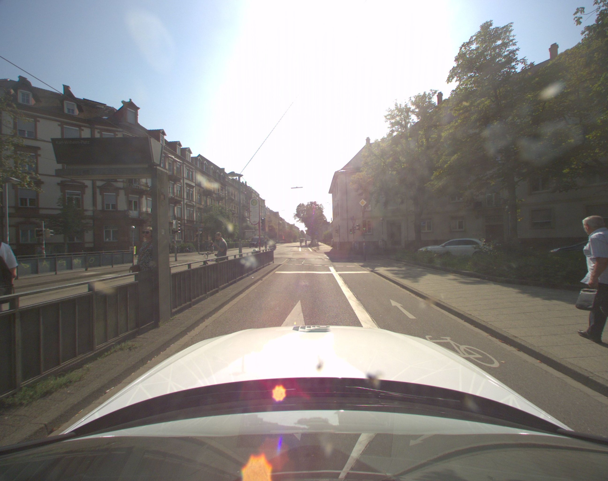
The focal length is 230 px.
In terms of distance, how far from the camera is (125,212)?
2791 centimetres

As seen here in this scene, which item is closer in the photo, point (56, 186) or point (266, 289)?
point (266, 289)

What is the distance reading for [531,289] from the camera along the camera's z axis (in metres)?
5.70

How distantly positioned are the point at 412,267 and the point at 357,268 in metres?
2.84

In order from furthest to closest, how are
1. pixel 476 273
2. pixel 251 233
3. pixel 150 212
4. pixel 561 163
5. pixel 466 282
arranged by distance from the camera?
1. pixel 251 233
2. pixel 150 212
3. pixel 561 163
4. pixel 476 273
5. pixel 466 282

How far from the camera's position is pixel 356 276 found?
32.3ft

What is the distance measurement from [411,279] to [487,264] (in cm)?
237

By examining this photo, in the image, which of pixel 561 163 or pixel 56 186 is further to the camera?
pixel 56 186

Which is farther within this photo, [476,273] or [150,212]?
[150,212]

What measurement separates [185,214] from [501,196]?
143 ft

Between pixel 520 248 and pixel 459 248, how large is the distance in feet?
19.9

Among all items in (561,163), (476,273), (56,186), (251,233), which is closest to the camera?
(476,273)

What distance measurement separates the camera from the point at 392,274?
952 centimetres

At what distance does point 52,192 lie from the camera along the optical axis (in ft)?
81.8

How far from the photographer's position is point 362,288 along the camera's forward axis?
7454 mm

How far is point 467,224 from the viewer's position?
23.5 meters

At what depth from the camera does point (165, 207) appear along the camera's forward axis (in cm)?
3470

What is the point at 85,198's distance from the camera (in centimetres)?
2647

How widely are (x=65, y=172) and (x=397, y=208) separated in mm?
27982

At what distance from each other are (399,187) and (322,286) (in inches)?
755

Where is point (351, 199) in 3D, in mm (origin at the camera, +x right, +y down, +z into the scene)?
(5651, -5160, 29872)

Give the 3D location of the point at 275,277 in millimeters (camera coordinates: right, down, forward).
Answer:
(-1401, 1611, 9578)

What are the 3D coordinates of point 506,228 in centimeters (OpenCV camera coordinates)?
(1862, -96, 2138)
